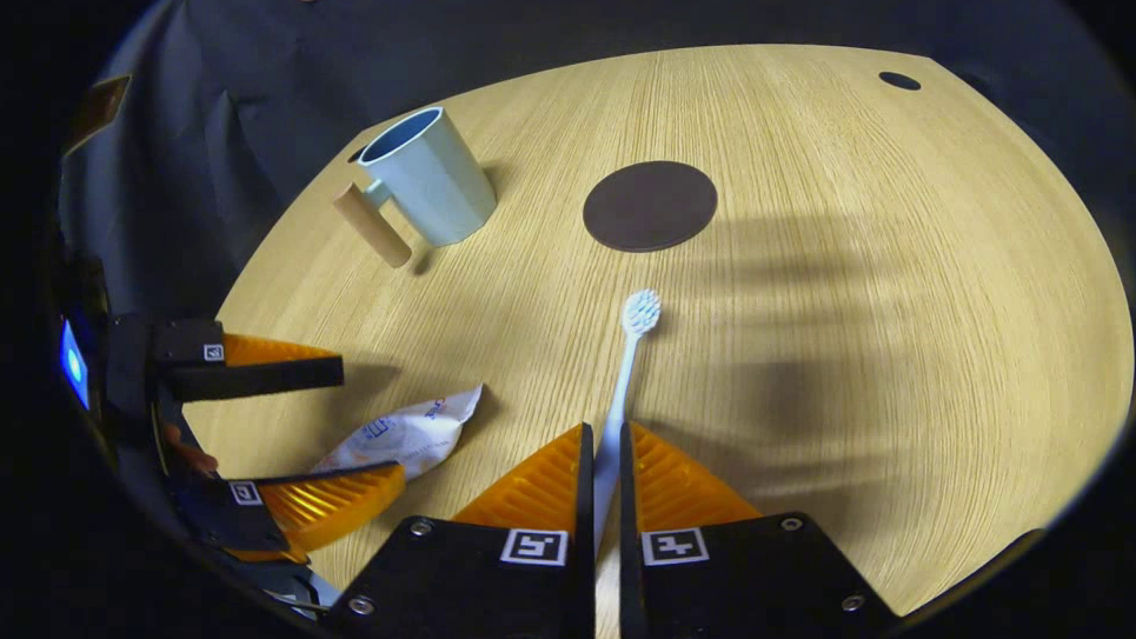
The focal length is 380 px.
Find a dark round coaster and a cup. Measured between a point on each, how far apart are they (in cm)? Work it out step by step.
Dark round coaster: at (651, 204), depth ≈ 23.2 cm
Cup: at (422, 166), depth ≈ 21.2 cm
Gap across the image ≈ 14.8 cm
Depth gap = 23.2 - 21.2 = 2.0 cm
Distance = sqrt(gap across the image^2 + depth gap^2) = sqrt(14.8^2 + 2.0^2) = 14.9 cm
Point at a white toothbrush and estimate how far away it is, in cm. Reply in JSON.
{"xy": [640, 310], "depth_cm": 17.6}
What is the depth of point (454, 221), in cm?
25.2
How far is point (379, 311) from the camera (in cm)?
24.5
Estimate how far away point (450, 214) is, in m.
0.25
